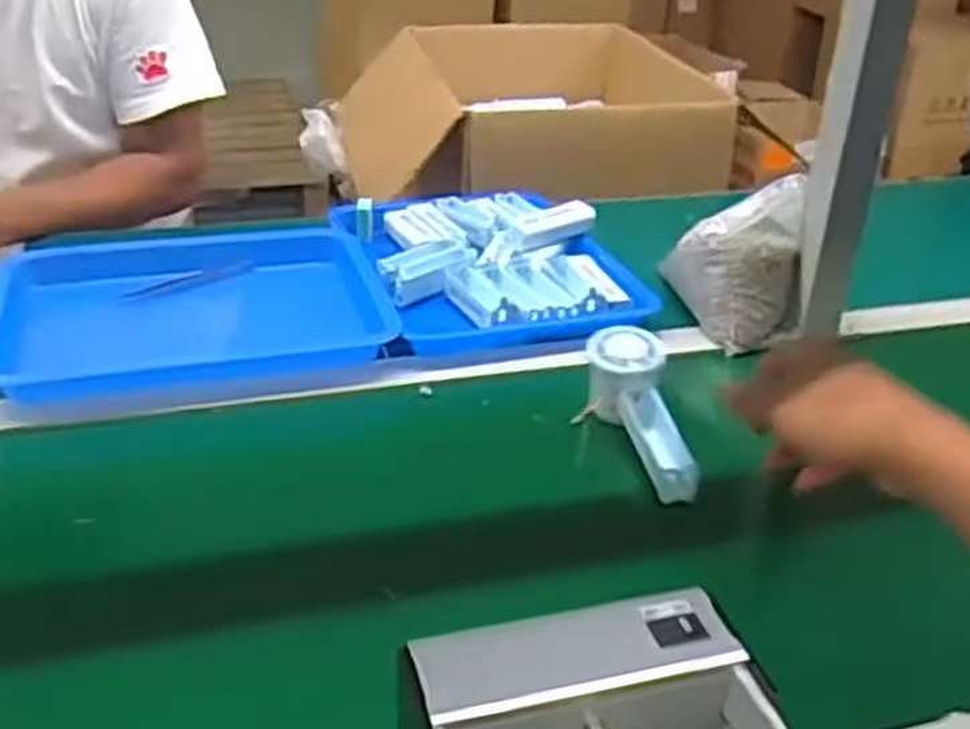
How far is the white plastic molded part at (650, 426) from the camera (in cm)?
75.3
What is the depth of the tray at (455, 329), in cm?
99.7
